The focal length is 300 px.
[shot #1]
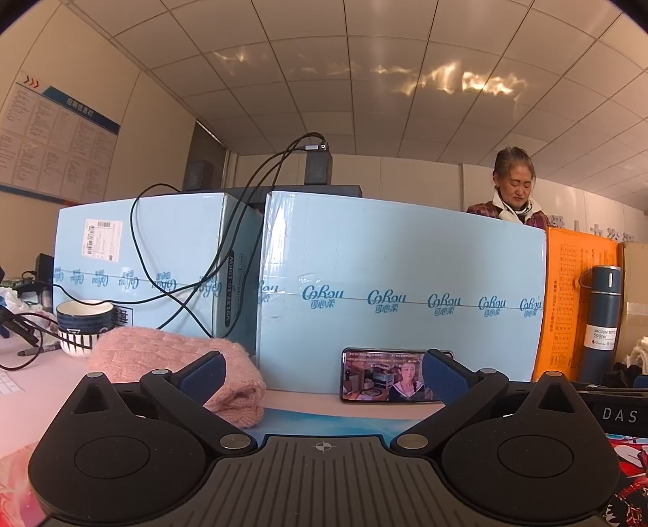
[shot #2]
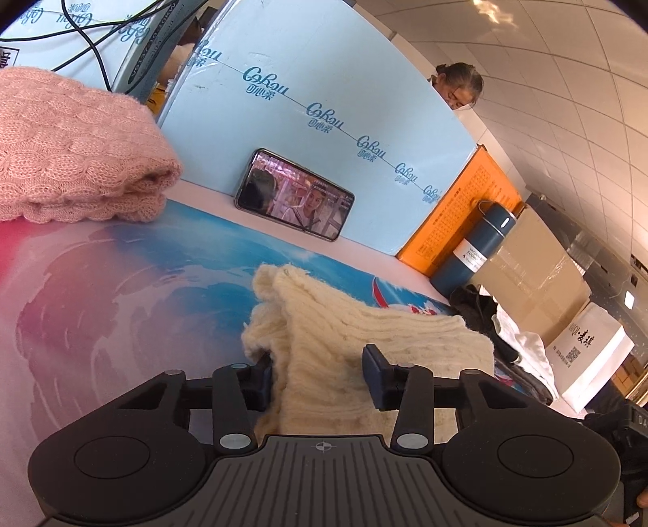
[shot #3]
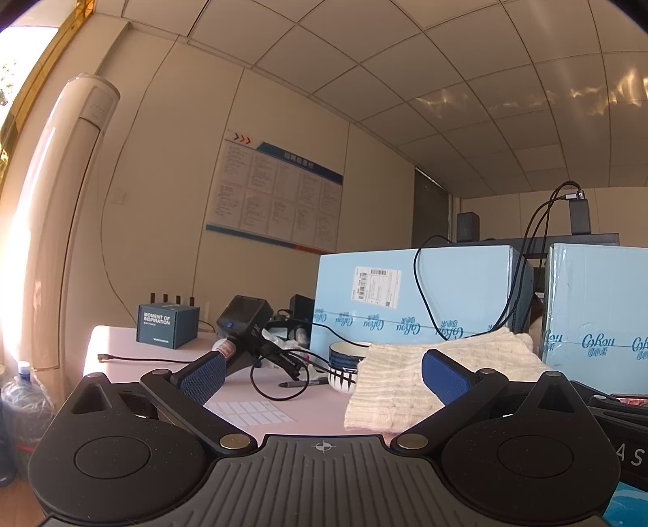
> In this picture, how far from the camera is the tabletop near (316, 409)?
0.42 metres
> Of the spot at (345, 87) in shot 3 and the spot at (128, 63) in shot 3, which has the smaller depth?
the spot at (128, 63) in shot 3
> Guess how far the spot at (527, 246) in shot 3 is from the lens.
0.42 metres
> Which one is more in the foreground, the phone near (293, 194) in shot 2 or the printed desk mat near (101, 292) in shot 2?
the printed desk mat
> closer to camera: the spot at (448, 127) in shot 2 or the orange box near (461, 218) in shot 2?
the spot at (448, 127) in shot 2
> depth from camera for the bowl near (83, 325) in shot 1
0.36 metres
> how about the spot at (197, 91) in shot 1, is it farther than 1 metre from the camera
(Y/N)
Y
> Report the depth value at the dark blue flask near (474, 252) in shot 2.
0.55 metres
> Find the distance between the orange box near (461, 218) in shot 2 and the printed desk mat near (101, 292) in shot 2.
0.61 metres
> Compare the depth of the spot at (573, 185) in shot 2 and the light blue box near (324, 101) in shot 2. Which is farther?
the spot at (573, 185) in shot 2
